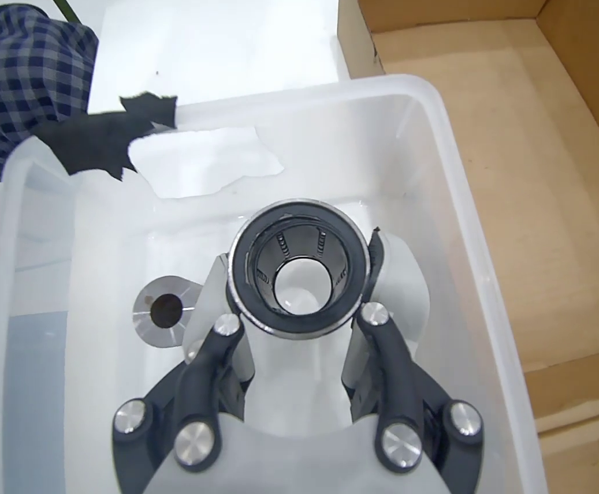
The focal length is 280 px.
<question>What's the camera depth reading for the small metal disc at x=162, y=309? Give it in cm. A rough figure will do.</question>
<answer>15 cm from the camera.</answer>
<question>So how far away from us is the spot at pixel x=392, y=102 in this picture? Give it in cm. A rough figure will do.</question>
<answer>Its depth is about 12 cm.</answer>
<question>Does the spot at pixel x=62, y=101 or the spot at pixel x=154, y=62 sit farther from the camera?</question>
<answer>The spot at pixel x=62, y=101, I'd say.</answer>
